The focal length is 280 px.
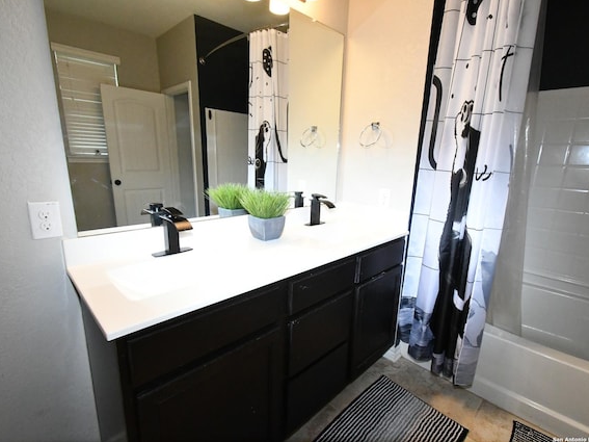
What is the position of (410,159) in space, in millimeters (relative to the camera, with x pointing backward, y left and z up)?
(-1665, -706, 370)

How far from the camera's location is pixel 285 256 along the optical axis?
119 cm

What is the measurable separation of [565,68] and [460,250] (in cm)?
141

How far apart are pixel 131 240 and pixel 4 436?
747 millimetres

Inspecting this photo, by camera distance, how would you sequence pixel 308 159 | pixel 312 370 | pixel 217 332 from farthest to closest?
pixel 308 159, pixel 312 370, pixel 217 332

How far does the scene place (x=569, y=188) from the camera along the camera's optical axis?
1790 millimetres

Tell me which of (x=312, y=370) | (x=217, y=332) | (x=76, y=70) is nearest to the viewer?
(x=217, y=332)

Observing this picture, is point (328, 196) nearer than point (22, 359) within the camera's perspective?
No

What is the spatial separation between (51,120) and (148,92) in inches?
13.7

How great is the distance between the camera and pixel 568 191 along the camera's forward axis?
5.89 feet

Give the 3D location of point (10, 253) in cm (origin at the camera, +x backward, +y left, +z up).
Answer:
(-95, 90, -10)

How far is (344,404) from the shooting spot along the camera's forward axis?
158 cm

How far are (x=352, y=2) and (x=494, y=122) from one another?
1233 millimetres

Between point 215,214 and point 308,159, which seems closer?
point 215,214

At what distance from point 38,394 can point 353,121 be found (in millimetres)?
2042

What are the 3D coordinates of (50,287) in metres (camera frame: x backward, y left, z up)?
(-1.03, 0.85, -0.23)

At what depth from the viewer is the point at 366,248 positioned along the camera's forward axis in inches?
53.5

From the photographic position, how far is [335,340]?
1.35 metres

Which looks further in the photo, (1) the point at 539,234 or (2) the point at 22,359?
(1) the point at 539,234

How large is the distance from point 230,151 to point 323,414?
150 centimetres

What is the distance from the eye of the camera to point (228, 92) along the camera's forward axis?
1438 millimetres

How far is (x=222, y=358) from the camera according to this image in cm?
90

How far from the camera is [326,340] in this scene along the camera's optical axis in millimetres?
1301
